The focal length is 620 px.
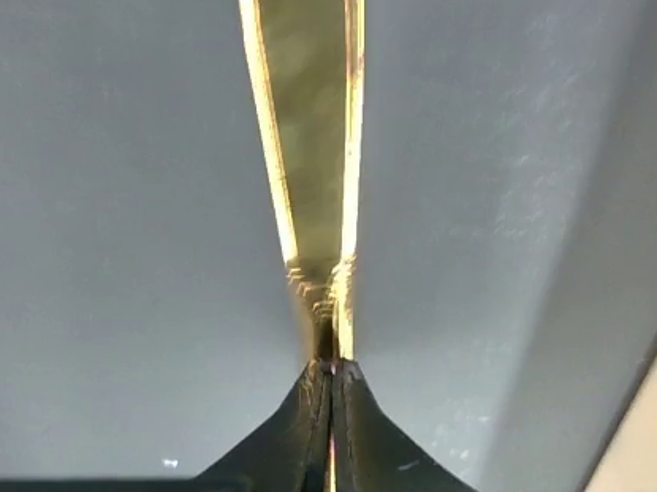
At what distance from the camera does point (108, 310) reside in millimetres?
147

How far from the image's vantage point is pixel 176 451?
17.2cm

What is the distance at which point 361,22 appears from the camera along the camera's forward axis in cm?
11.5

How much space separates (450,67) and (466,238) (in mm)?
38

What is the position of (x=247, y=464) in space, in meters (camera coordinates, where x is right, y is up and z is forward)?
(-0.011, -0.030, 0.082)

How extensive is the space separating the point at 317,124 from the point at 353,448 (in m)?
0.064

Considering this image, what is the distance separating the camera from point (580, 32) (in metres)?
0.118

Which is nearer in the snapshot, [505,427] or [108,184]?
[108,184]

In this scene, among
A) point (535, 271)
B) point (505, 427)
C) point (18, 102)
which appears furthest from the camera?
point (505, 427)

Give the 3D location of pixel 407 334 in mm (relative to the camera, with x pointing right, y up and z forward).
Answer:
(20, -22, 153)

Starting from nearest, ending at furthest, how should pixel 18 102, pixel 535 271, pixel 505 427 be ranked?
pixel 18 102, pixel 535 271, pixel 505 427

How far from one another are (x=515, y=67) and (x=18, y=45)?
93 mm

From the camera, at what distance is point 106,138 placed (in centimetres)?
12.6

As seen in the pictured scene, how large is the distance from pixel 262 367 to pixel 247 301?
0.021m

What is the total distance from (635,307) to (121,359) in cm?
12.9

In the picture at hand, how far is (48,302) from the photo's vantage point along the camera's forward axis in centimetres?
14.6

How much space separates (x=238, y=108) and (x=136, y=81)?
0.065ft

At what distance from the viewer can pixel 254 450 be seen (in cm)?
8.8

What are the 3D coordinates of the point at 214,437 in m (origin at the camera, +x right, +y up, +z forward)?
(-0.032, -0.054, 0.169)

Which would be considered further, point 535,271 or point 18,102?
point 535,271

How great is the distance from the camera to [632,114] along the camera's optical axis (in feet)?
0.412

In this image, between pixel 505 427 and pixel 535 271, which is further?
pixel 505 427

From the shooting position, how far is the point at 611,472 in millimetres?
173
